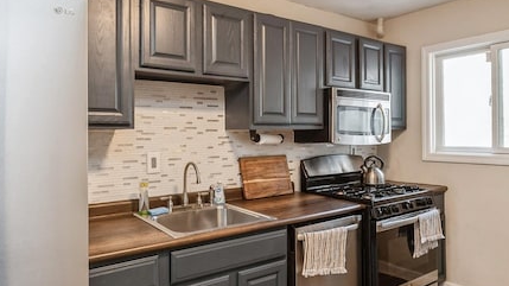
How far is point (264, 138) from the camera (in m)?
2.613
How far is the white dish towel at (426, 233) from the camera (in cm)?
258.2
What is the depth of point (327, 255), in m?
2.064
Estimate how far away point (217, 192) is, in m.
2.299
